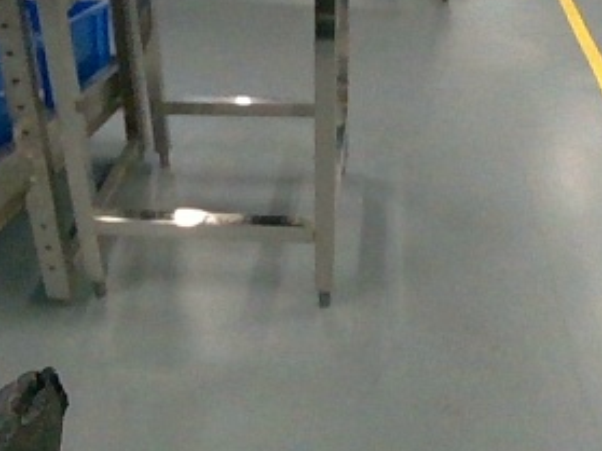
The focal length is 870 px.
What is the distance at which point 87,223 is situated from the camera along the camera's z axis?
5.578ft

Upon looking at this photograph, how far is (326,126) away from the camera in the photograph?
5.038 feet

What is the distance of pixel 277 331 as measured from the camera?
1697mm

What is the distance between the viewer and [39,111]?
1551 millimetres

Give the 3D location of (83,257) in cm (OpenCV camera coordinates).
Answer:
(-43.3, 6.5, 174.9)

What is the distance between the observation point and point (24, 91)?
4.957 feet

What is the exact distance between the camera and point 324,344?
1661 mm

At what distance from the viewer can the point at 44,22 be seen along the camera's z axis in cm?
147.9

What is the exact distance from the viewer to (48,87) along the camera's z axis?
159.3 centimetres

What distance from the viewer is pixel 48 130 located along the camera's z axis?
1599 mm

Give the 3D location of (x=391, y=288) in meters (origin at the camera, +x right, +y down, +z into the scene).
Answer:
(0.190, 0.131, 1.816)
